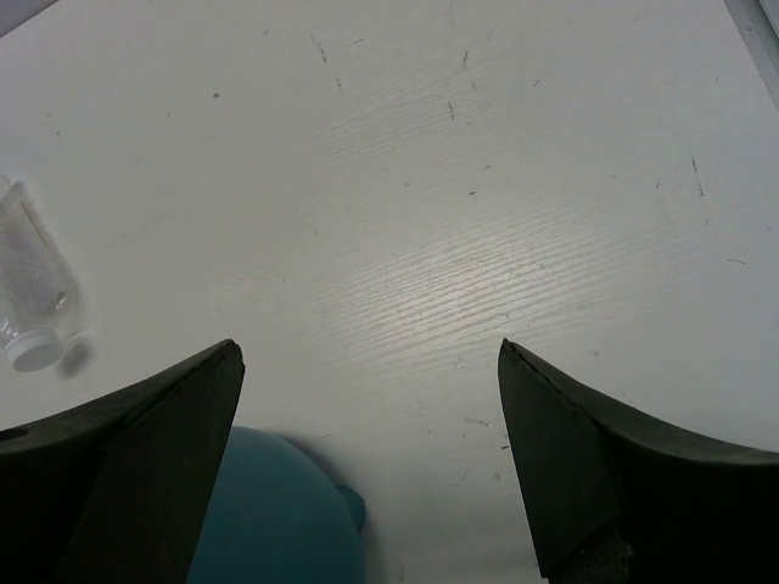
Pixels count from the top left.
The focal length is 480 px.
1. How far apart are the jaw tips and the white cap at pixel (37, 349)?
15.7 inches
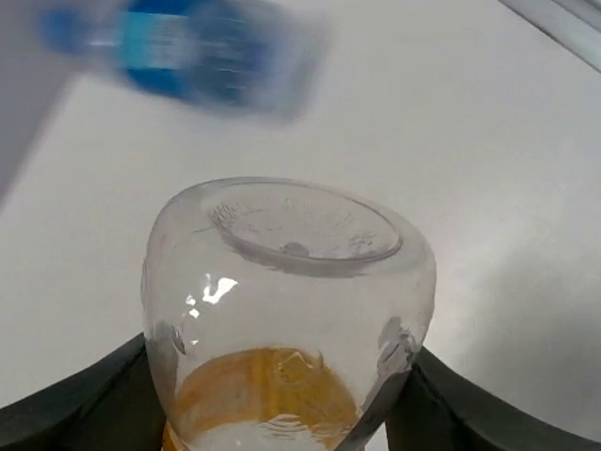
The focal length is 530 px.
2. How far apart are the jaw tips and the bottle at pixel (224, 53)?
8.7 inches
